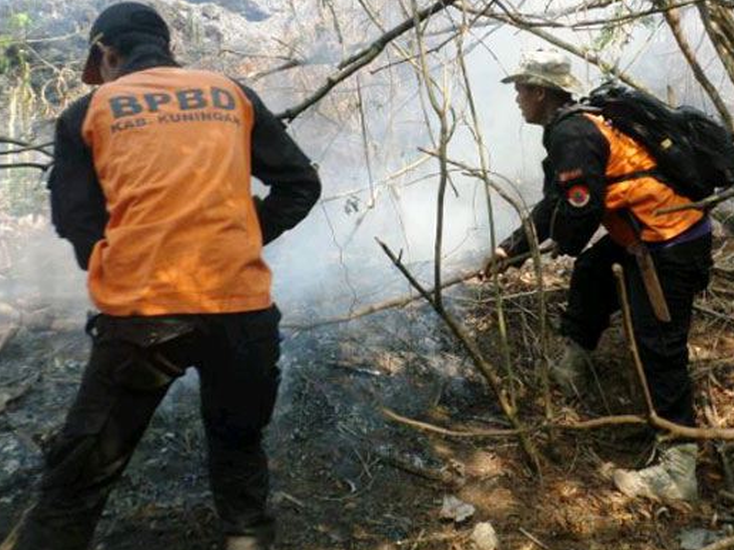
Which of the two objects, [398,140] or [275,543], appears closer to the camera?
[275,543]

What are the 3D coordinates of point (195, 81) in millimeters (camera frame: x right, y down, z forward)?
(-591, -667, 2173)

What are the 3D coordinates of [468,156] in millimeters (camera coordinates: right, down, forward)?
(1601, -1881, 9867)

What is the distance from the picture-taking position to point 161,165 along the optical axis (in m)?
2.05

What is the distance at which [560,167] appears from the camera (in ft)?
9.36

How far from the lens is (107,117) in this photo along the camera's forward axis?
2.05m

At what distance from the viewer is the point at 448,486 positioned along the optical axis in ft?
9.75

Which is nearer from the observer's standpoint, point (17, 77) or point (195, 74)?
point (195, 74)

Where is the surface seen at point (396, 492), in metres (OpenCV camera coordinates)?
(0.14, 1.03, 2.95)

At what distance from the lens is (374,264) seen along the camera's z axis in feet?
19.6

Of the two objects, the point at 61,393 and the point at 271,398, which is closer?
the point at 271,398

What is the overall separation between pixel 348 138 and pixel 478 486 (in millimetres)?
6324

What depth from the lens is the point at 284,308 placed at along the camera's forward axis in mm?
4832

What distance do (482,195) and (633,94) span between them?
6.01 meters

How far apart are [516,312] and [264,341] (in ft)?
8.16

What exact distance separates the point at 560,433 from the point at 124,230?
96.2 inches

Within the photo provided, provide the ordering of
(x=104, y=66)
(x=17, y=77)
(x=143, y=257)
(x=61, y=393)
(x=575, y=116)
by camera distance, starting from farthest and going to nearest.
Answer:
1. (x=17, y=77)
2. (x=61, y=393)
3. (x=575, y=116)
4. (x=104, y=66)
5. (x=143, y=257)

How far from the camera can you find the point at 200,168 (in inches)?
81.8

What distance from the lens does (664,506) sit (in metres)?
2.69

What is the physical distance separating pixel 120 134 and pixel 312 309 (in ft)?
9.23

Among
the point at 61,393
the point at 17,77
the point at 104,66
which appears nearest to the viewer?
the point at 104,66

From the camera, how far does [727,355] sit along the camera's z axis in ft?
12.5

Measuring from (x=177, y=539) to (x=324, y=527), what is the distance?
2.00 ft
